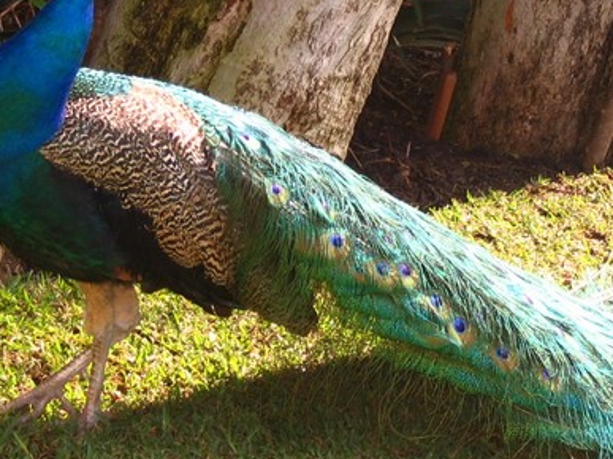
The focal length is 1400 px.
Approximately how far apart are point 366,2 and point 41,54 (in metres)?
1.55

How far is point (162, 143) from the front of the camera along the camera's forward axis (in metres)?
3.38

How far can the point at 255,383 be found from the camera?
12.7 ft

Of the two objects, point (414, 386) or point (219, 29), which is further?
point (219, 29)

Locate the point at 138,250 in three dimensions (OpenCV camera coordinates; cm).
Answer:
(-40, 5, 339)

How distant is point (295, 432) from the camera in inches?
145

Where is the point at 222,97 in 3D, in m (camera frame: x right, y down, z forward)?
(-0.27, -0.42, 4.46)

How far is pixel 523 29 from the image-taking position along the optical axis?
523cm

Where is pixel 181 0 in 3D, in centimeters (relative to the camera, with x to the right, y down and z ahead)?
(-39, -72, 442)

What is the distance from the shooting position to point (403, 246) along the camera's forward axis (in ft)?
11.4

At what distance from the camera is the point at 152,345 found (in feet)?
13.4

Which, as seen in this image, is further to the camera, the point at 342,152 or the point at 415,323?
the point at 342,152

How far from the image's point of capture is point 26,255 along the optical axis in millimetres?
3412

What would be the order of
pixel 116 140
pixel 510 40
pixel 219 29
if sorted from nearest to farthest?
pixel 116 140
pixel 219 29
pixel 510 40

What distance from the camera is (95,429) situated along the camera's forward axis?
3.61m

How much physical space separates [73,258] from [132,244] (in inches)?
5.5

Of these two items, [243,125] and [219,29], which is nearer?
[243,125]

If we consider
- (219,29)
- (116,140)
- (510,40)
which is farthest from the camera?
(510,40)

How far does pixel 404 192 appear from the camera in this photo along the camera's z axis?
5.11 meters

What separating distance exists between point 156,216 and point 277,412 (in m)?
0.72

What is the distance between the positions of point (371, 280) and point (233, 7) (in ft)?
4.39

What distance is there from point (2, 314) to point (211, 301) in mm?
862

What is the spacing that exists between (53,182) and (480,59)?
8.23 ft
